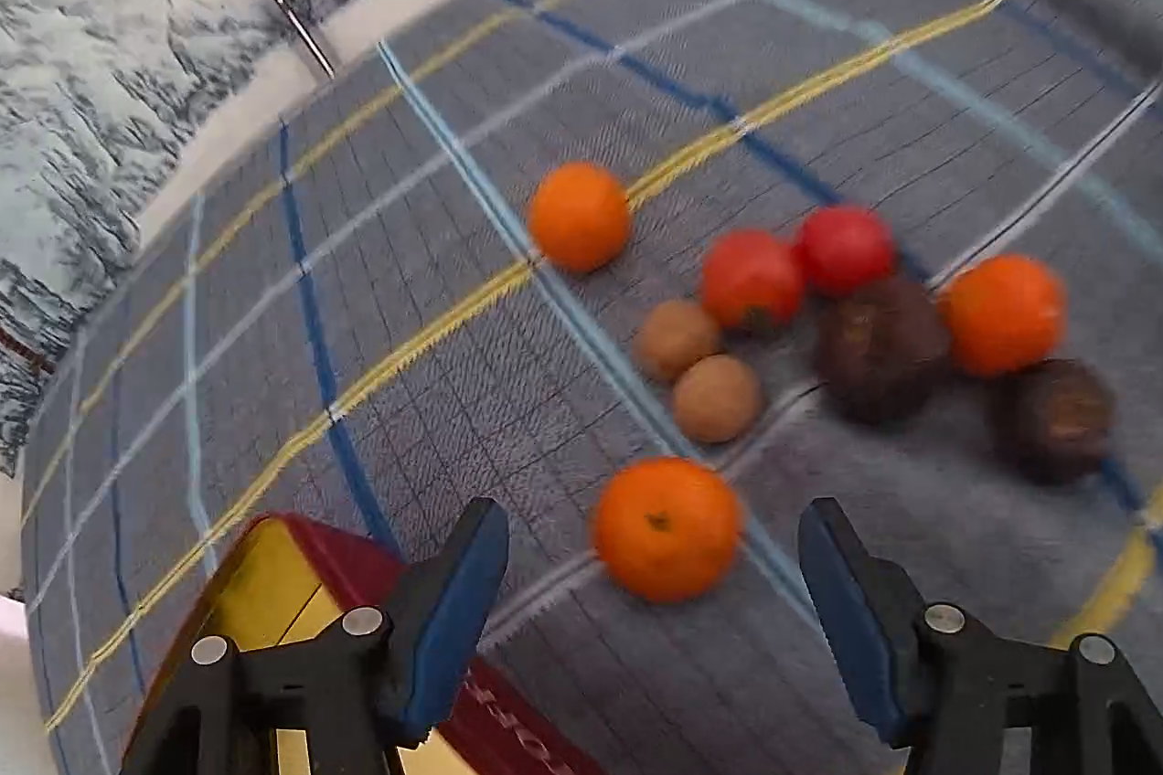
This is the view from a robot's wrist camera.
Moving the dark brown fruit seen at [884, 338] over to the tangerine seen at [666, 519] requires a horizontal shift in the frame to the left.
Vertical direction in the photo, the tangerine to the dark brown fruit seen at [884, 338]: up.
